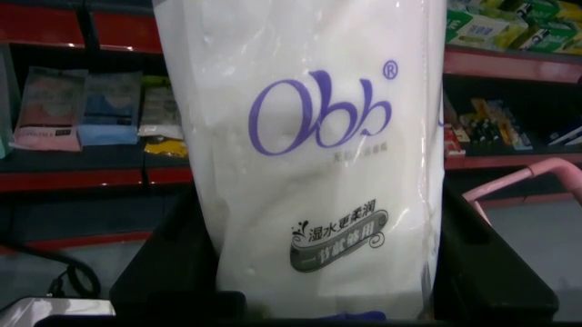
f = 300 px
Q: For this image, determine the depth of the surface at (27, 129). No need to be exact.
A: around 626 mm
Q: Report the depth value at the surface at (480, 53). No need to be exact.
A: around 497 mm
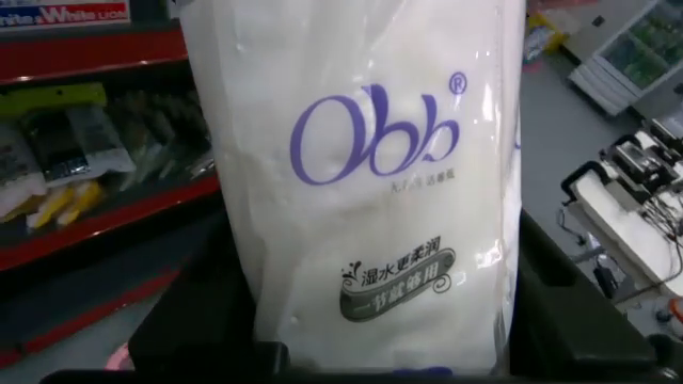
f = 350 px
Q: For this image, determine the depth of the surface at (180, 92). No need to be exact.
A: around 921 mm
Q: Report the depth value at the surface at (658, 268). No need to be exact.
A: around 961 mm
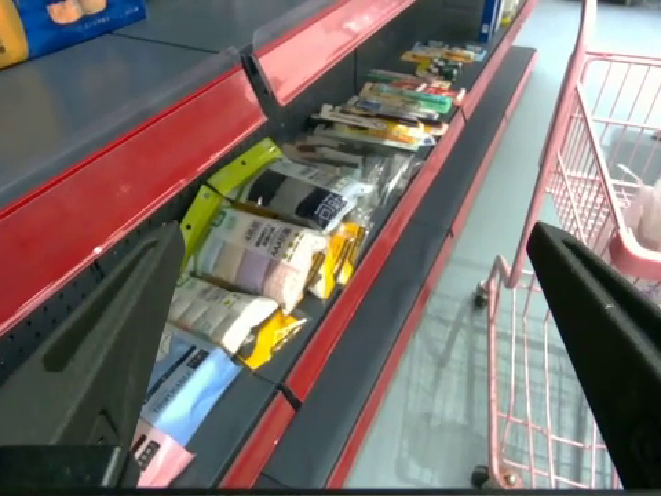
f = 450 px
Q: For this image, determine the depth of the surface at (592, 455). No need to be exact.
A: around 978 mm
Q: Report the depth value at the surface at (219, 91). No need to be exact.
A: around 275 mm
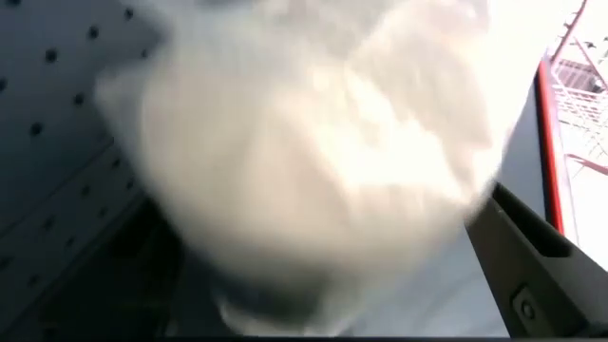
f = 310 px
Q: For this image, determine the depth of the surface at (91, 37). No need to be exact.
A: around 172 mm
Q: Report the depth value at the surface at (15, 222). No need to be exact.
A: around 170 mm
